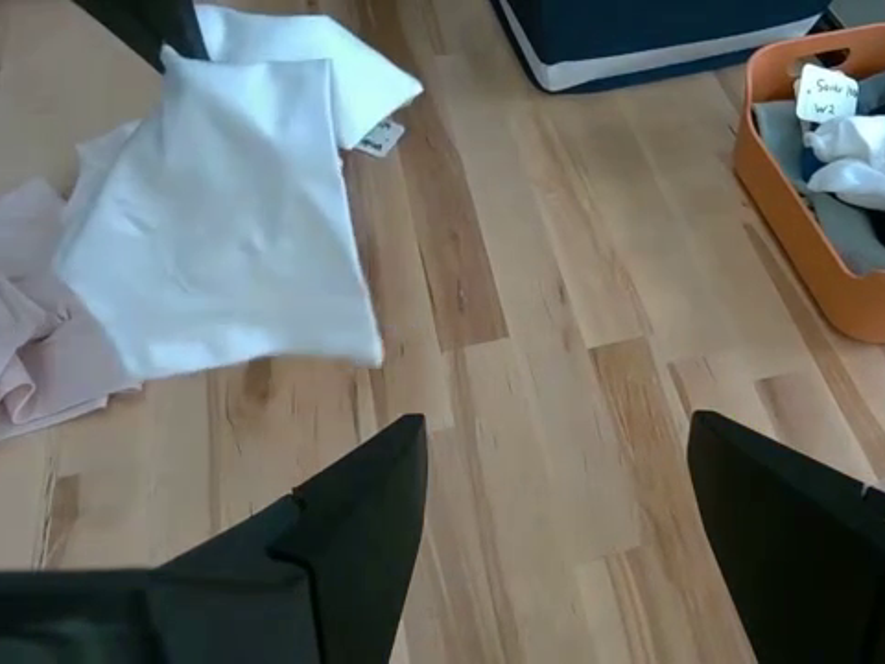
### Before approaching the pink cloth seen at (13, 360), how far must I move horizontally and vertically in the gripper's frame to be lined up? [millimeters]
It's 290mm left and 74mm down.

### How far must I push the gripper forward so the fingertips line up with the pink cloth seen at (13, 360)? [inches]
The pink cloth seen at (13, 360): 8.2in.

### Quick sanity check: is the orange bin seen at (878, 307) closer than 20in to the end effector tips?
Yes

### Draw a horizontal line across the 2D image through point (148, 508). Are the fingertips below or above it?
The fingertips appear above point (148, 508) in the 2D image.

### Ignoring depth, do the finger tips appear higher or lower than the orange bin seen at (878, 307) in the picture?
The finger tips are lower in the picture.

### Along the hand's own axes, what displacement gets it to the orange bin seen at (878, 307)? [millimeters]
Go 192mm right, 46mm down and 218mm forward.

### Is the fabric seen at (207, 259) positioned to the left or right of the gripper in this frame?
Left, no doubt.

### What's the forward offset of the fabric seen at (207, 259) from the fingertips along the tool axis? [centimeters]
Around 16.2cm forward.

